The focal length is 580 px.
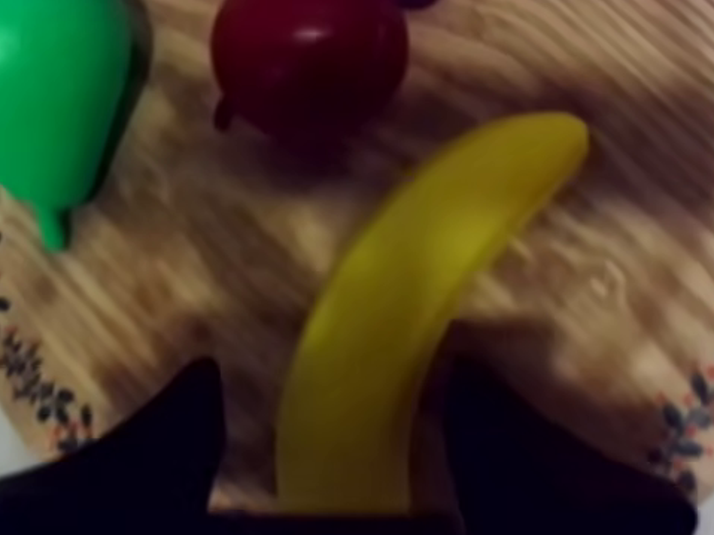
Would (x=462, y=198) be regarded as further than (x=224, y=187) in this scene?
No

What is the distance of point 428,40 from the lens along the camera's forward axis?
154 mm

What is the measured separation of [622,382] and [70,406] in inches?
6.61

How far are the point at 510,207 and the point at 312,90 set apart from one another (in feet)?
0.168

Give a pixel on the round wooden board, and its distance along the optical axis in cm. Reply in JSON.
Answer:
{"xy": [674, 268], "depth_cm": 13.9}

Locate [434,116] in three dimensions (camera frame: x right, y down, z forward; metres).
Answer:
(0.021, -0.041, 0.154)

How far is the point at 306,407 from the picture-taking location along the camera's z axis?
0.126 metres

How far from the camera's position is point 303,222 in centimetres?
16.1

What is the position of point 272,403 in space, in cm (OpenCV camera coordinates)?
(-2.5, 3.9, 16.3)

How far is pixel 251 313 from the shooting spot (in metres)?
0.164

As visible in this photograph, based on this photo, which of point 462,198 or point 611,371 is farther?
point 611,371

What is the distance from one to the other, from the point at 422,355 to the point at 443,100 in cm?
7.1

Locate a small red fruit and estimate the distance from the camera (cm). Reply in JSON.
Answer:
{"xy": [307, 54], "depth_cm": 12.0}

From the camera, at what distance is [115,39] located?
14.5 cm

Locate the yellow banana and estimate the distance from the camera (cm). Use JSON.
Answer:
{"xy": [415, 291], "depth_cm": 12.2}

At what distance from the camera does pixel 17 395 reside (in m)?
0.173

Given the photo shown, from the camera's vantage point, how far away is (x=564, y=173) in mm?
130

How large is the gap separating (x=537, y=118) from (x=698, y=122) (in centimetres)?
5.2

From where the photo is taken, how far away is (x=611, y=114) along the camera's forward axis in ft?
0.469

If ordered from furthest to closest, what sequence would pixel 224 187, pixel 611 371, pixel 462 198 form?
1. pixel 224 187
2. pixel 611 371
3. pixel 462 198
